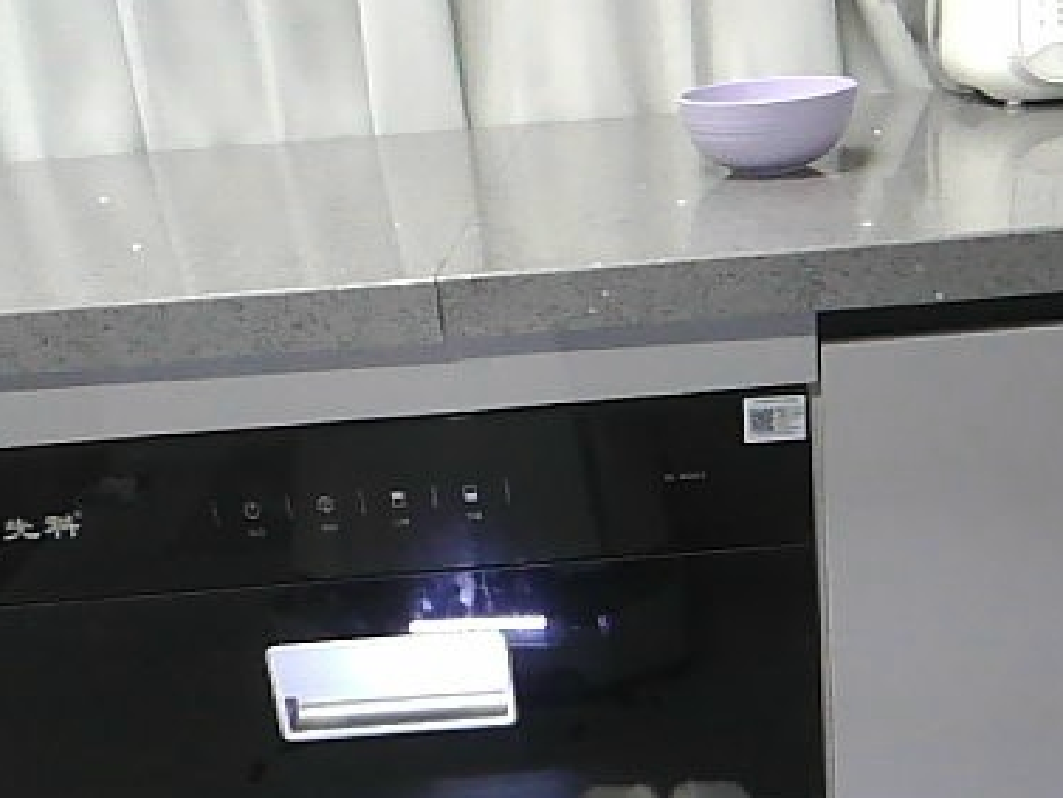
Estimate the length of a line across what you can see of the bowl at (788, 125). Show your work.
Real span ≈ 11.5 cm
Edge pixels: (686, 125), (844, 125)
Apparent span = 844 - 686 = 158 px
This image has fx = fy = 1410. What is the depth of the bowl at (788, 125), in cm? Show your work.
Depth = focal length * real span / apparent span = 1410 * 11.5 / 158 = 102.6 cm
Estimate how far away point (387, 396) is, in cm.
88.7
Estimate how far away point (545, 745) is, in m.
1.004
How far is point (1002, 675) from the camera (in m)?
0.977
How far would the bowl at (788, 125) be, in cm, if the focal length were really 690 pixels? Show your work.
Depth = focal length * real span / apparent span = 690 * 11.5 / 158 = 50.2 cm
